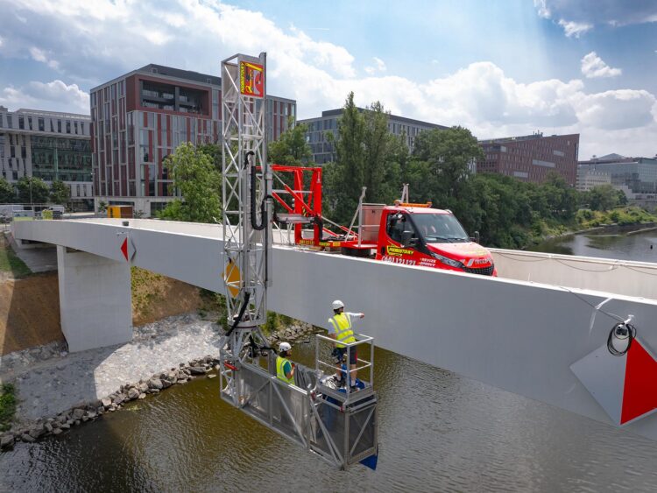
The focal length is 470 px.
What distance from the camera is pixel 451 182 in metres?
54.8

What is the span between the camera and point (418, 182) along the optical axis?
2094 inches

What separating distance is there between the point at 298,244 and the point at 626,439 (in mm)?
13528

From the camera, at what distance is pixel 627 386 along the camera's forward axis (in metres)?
5.57

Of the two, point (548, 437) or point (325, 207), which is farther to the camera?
point (325, 207)

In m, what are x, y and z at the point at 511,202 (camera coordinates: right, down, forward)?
(25.71, -6.17, 65.62)

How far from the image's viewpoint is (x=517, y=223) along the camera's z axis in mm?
76062

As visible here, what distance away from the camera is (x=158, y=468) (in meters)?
15.8

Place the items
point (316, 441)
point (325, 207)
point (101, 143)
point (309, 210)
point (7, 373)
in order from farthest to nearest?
point (101, 143) → point (325, 207) → point (7, 373) → point (309, 210) → point (316, 441)

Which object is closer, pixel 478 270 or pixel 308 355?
pixel 478 270

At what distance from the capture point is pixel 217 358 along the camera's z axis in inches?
985

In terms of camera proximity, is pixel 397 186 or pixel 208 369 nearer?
pixel 208 369

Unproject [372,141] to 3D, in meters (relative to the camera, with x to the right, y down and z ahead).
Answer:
(3.92, -9.32, 41.34)

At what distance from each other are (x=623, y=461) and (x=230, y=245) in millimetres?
14314

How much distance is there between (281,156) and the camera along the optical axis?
43344 mm

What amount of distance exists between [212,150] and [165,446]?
1582 inches

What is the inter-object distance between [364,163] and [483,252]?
3228 cm

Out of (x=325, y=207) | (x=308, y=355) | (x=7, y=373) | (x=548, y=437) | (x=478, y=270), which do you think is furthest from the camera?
(x=325, y=207)

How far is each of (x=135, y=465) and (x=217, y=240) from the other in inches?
359

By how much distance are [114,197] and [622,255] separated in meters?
67.1

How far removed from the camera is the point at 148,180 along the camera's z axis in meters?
62.2

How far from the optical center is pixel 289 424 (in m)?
8.91

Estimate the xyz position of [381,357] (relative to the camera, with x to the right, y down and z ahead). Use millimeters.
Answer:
(2819, 5918, 24797)
